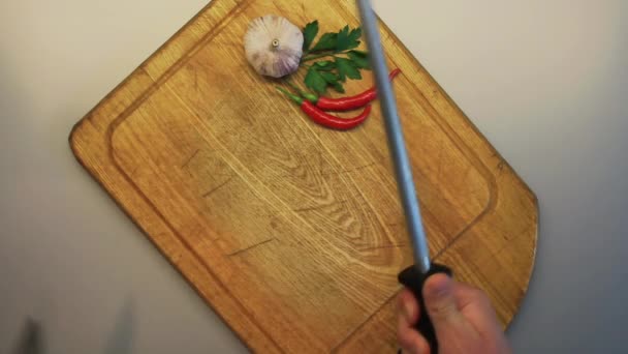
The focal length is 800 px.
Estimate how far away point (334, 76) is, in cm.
68.5
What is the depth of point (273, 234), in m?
0.680
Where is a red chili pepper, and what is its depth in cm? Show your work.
Location: (347, 100)
Endpoints: (316, 106), (400, 72)
Size in pixels = sqrt((400 - 316)^2 + (106 - 72)^2) = 91 px
Real size ≈ 7.7 cm
Depth = focal length * real size / size in pixels = 800 * 7.7 / 91 = 67.7 cm
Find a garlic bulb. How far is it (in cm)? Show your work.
Location: (274, 46)
Endpoints: (259, 18), (287, 74)
Size in pixels = sqrt((287 - 259)^2 + (74 - 18)^2) = 63 px
Real size ≈ 5.2 cm
Depth = focal length * real size / size in pixels = 800 * 5.2 / 63 = 66.0 cm
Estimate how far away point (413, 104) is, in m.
0.700
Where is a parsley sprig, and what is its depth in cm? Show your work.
Location: (333, 57)
Endpoints: (308, 87), (358, 27)
Size in pixels = sqrt((358 - 308)^2 + (87 - 27)^2) = 78 px
Real size ≈ 6.7 cm
Depth = focal length * real size / size in pixels = 800 * 6.7 / 78 = 68.7 cm
